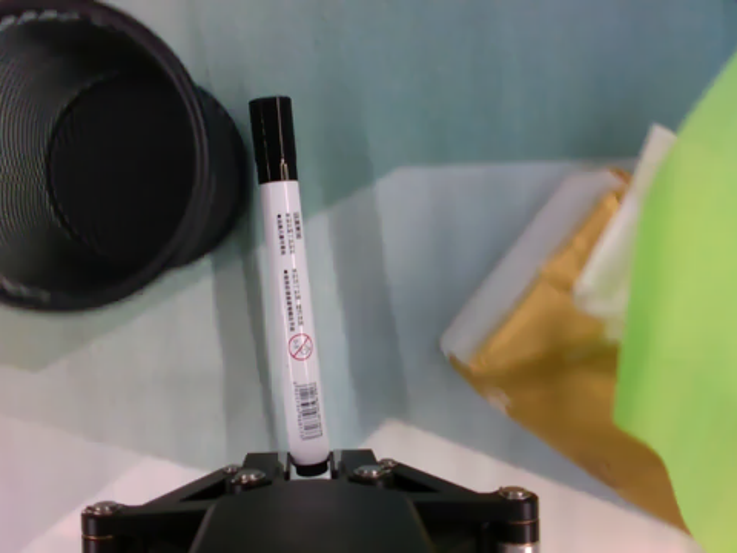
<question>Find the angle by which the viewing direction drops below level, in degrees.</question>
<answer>84</answer>
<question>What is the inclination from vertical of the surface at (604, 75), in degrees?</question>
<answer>90</answer>
